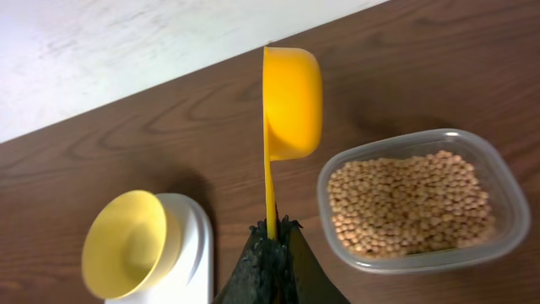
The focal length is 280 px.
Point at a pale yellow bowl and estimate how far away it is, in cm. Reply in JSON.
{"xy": [132, 243], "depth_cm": 35.4}
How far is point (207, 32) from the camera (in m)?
0.48
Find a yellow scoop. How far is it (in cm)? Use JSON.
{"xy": [291, 73], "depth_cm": 11.6}
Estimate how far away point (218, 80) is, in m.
0.51
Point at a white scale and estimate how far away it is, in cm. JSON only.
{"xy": [186, 285], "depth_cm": 32.2}
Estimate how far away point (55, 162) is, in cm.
56.0
